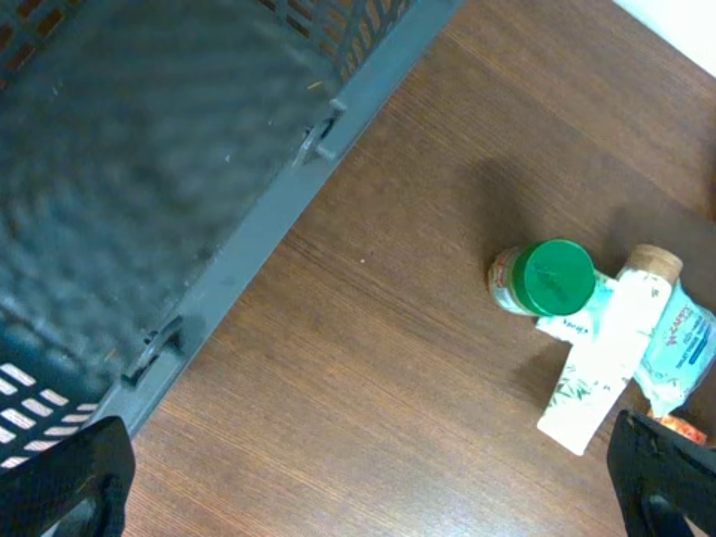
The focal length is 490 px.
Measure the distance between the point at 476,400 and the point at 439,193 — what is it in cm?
20.8

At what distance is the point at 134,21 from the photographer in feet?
1.40

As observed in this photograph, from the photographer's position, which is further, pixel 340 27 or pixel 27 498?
pixel 340 27

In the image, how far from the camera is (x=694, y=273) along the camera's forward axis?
1.677 ft

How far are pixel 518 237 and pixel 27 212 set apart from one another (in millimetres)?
443

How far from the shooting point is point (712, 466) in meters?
0.07

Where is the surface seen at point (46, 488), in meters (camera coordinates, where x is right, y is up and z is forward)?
(-0.047, -0.033, 0.074)

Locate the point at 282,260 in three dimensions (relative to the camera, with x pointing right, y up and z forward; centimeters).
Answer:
(-7.0, 0.8, 45.7)

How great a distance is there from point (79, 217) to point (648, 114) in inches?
22.56

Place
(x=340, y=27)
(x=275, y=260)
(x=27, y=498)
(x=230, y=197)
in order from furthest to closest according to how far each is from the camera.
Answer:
(x=275, y=260), (x=230, y=197), (x=340, y=27), (x=27, y=498)

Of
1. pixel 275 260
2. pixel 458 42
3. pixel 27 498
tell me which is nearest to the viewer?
pixel 27 498

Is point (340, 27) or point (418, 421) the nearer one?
point (340, 27)

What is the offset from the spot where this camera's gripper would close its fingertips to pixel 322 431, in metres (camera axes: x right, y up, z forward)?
(-0.035, -0.118, 0.357)

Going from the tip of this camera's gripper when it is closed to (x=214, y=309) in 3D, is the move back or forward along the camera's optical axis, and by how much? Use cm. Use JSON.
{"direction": "forward", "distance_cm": 9.4}

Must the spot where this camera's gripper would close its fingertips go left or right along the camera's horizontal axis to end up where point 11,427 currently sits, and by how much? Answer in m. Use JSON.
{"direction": "left", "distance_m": 0.229}

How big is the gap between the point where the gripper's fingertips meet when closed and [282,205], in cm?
11.8

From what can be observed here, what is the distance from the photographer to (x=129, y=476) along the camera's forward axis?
0.320ft

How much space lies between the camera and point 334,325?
459mm

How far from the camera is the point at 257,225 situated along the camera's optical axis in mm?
193

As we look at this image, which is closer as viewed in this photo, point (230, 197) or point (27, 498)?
point (27, 498)

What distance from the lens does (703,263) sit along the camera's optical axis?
513mm

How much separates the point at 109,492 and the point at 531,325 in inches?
17.80

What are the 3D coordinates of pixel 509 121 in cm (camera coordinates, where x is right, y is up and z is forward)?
(15.6, 15.2, 49.3)

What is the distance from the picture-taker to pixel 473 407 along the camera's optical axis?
47.2 centimetres

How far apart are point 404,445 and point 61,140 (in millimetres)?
406

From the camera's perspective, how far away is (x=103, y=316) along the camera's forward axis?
0.41m

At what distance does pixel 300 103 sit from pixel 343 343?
224 millimetres
